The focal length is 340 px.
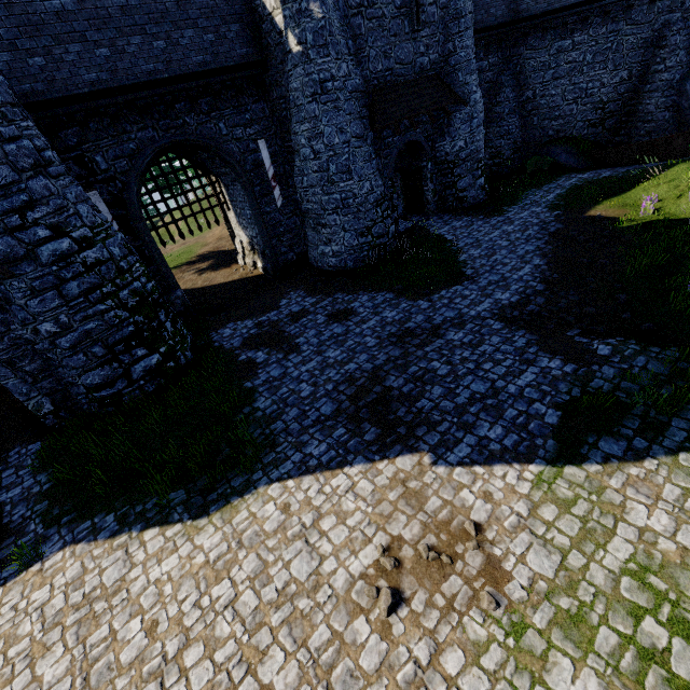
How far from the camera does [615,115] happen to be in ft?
70.6

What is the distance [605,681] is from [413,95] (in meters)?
19.2

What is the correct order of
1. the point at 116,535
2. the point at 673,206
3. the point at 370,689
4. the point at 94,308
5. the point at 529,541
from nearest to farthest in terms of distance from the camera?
the point at 370,689 → the point at 529,541 → the point at 116,535 → the point at 94,308 → the point at 673,206

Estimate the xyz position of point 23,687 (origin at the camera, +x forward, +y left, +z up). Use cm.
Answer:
(549, 512, -545)

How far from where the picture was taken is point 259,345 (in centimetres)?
1277

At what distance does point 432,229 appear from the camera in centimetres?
1834

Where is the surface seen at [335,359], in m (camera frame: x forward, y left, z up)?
(11.09, 0.29, -0.47)

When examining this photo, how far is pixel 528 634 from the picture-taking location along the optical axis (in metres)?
4.78

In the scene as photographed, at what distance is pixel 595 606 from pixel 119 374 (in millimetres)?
12937

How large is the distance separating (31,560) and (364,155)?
16.4 m

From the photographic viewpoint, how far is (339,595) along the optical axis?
18.4 ft

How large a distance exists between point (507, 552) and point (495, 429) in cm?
248

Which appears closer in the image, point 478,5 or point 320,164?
point 320,164

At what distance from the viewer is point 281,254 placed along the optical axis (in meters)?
18.3

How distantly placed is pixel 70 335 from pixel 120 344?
1.29 m

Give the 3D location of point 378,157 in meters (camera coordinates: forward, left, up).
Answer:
(16.23, -1.60, 8.80)

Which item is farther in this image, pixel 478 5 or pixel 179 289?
pixel 478 5

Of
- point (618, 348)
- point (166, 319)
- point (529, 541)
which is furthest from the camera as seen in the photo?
point (166, 319)

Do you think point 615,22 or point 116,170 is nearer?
point 116,170

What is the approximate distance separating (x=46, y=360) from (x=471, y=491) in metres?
12.4

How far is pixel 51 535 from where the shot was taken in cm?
795

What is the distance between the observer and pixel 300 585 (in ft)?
19.1

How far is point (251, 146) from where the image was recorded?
15469 millimetres
